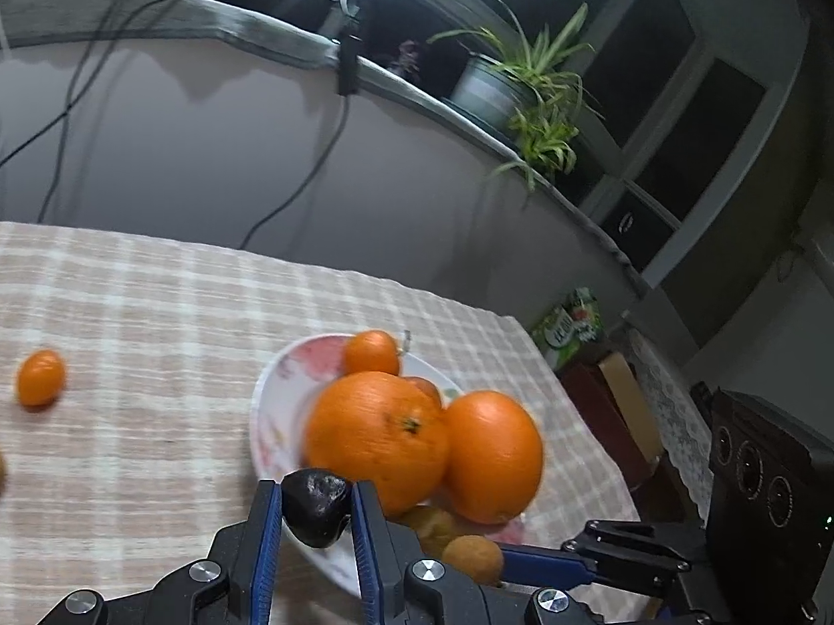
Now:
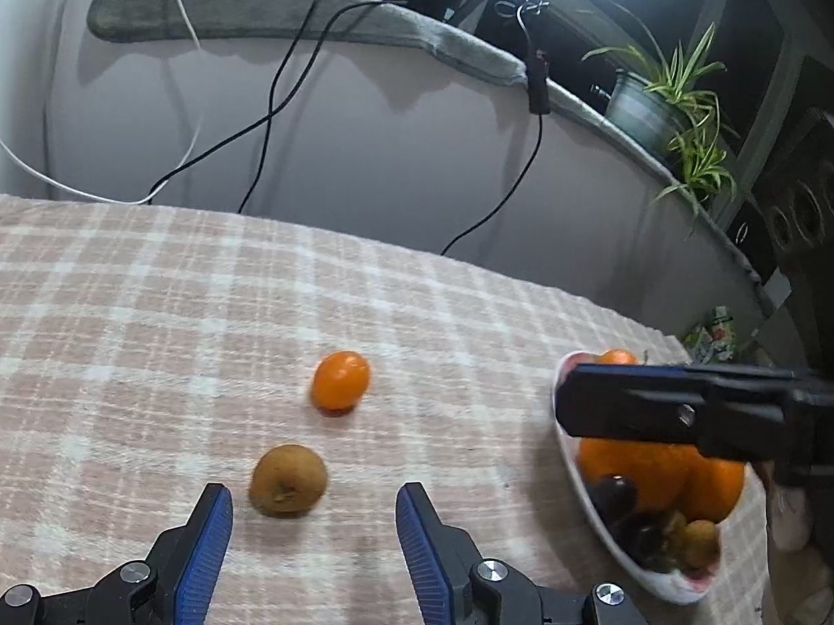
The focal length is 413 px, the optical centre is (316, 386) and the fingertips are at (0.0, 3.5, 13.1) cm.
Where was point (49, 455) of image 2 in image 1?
out of view
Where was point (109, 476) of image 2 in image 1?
out of view
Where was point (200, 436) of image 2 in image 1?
out of view
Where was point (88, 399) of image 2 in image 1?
out of view
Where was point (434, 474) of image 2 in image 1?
[123, 467]
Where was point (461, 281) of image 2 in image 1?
[224, 269]
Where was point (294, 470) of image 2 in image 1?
out of view
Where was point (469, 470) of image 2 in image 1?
[166, 462]
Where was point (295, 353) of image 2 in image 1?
[14, 354]
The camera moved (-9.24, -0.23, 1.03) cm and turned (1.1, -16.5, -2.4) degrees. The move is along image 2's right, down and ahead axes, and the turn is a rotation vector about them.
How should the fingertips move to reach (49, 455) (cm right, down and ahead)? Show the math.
Match in image 1: out of view, so can't triangulate
Depth by eye ≈ 13.5 cm
Right of the camera ≈ -10.5 cm
Down from the camera ≈ 2.7 cm
Offset = (right, down, depth) - fingertips = (-10.5, 2.7, 13.5) - (0.0, 3.5, 13.1) = (-10.5, -0.8, 0.4) cm
Would closing now pinch that exact spot? no
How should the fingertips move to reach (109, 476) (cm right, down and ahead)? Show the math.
Match in image 1: out of view, so can't triangulate
Depth by eye ≈ 13.9 cm
Right of the camera ≈ -7.8 cm
Down from the camera ≈ 3.4 cm
Offset = (right, down, depth) - fingertips = (-7.8, 3.4, 13.9) - (0.0, 3.5, 13.1) = (-7.8, -0.1, 0.8) cm
Would closing now pinch that exact spot? no
